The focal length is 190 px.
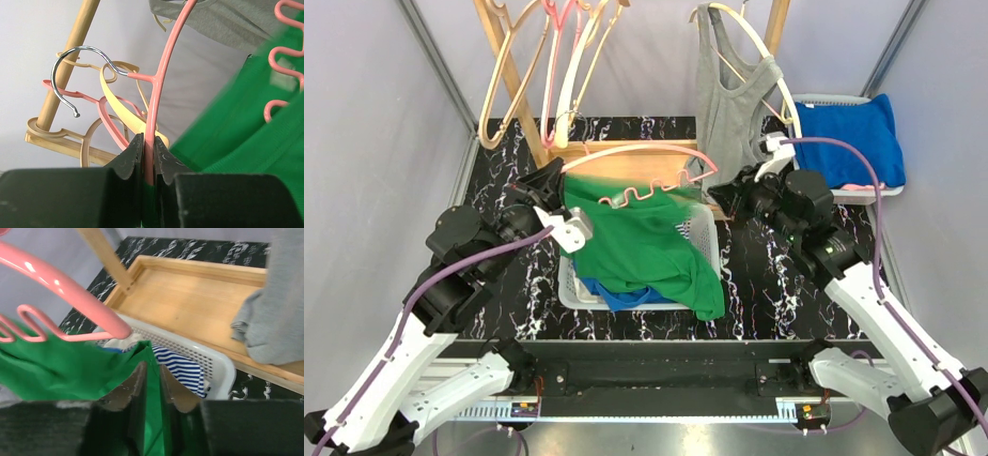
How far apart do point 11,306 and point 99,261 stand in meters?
0.399

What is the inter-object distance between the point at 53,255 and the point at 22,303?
0.701 feet

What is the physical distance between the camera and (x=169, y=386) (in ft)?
0.312

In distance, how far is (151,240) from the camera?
74.5 centimetres

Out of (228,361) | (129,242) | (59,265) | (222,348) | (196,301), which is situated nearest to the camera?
(228,361)

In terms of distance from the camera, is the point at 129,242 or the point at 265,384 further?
the point at 129,242

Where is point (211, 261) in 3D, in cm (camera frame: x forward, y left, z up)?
(57.2, -17.9, 25.7)

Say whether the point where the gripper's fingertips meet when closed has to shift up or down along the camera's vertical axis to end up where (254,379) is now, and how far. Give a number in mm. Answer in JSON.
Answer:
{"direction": "down", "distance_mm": 55}

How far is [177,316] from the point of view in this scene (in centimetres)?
52.1

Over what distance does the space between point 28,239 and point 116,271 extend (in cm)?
34.2

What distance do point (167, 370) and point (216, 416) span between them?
94 millimetres

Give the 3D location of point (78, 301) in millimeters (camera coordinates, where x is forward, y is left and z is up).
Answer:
(89, 36, 20)

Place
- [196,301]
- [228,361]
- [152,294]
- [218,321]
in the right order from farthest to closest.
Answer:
[152,294], [196,301], [218,321], [228,361]

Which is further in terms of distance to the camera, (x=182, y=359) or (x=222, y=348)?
(x=222, y=348)

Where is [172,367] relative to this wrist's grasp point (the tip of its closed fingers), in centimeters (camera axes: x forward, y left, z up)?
(20.6, -3.8, -2.5)

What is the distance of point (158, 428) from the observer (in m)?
0.271

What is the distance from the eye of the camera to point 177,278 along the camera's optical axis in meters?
0.585

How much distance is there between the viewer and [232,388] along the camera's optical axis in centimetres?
39.1

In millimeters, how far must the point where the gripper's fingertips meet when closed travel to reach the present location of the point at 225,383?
199

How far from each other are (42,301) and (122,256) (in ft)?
1.210

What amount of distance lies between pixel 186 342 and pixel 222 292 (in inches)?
8.84

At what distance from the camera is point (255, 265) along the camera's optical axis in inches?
19.80

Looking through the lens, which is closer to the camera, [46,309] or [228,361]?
[228,361]

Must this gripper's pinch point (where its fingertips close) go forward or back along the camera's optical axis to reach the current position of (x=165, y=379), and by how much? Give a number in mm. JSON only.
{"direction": "back", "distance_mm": 44}

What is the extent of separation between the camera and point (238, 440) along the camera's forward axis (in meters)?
0.030

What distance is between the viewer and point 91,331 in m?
0.644

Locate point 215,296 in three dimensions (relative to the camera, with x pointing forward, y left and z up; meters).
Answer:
(0.503, -0.167, 0.130)
